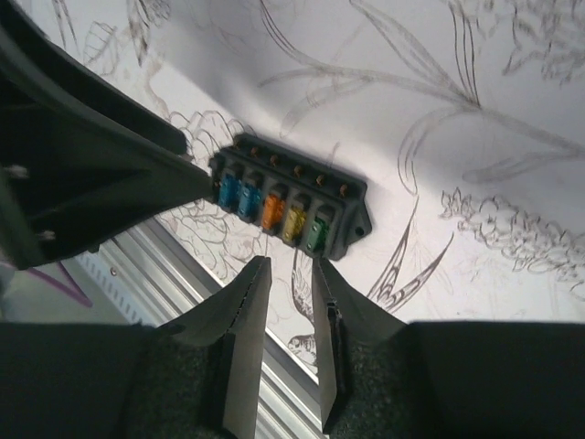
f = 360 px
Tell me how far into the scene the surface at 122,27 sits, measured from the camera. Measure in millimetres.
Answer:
Approx. 274 mm
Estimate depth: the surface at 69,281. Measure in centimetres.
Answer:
Approx. 44 cm
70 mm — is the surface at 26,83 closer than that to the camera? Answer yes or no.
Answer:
No
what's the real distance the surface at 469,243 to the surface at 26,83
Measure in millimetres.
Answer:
Approx. 196 mm
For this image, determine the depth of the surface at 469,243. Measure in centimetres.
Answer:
Approx. 18 cm
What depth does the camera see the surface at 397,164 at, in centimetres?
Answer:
Approx. 19 cm
